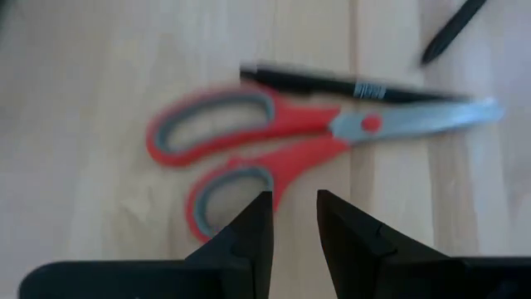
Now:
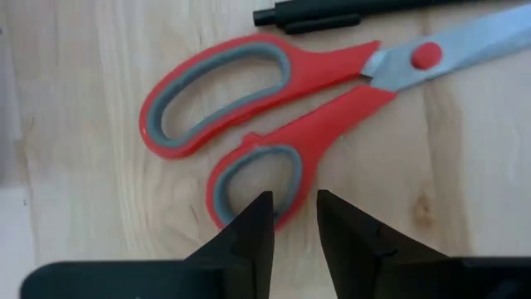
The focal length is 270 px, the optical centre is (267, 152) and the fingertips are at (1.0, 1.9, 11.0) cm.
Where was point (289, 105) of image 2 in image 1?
[266, 142]
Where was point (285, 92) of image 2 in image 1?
[269, 129]
